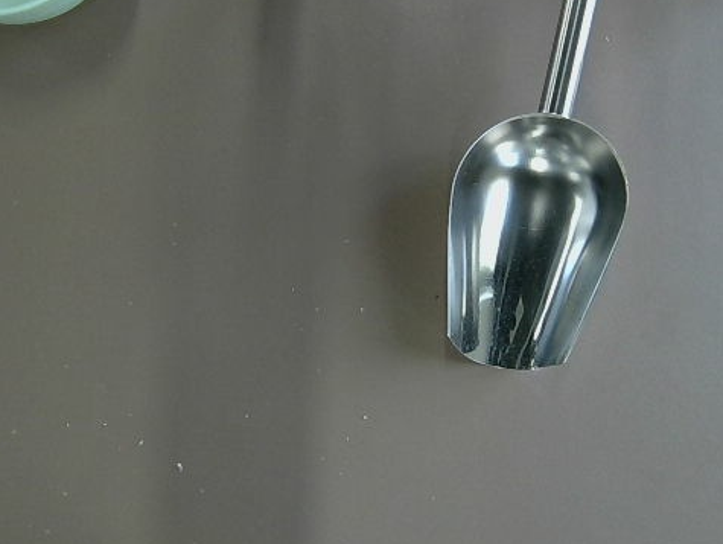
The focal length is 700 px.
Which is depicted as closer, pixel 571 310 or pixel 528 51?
pixel 571 310

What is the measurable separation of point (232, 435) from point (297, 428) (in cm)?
3.9

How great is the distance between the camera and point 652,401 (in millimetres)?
411

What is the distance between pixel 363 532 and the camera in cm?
41.8

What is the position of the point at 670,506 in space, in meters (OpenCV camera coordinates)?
(0.180, 0.137, 0.408)

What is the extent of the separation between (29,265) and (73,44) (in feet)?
0.46

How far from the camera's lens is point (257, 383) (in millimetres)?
426

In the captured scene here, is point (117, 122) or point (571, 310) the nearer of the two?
point (571, 310)

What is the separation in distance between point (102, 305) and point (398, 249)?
182mm

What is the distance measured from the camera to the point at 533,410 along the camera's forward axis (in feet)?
1.36

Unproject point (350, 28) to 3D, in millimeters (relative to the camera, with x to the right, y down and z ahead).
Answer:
(-7, -152, 433)

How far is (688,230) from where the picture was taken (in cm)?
41.4

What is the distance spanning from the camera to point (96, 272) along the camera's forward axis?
43.5 centimetres

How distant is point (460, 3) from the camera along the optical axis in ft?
1.41

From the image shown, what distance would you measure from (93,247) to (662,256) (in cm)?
34.4

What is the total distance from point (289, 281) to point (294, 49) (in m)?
0.14

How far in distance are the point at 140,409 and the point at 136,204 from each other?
12.3cm

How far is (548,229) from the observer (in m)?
0.39

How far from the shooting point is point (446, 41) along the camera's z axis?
42.9cm

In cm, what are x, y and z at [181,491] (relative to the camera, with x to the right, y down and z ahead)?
(-10.6, 12.9, 42.6)

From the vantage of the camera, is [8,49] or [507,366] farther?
[8,49]
